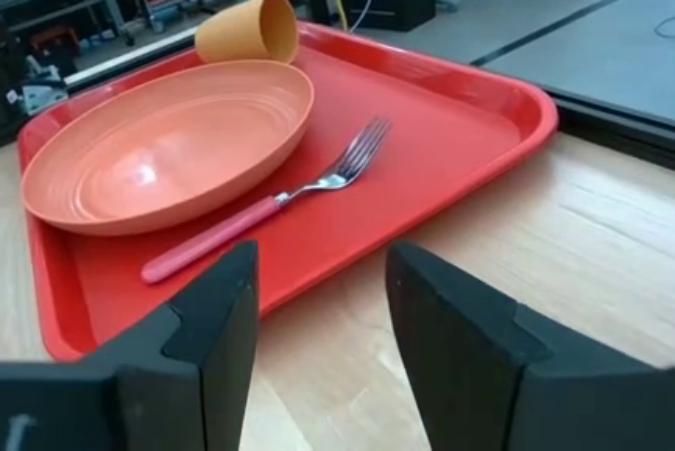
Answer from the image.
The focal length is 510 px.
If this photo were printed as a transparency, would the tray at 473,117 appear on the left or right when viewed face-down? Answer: left
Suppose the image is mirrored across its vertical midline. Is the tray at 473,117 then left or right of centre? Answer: left
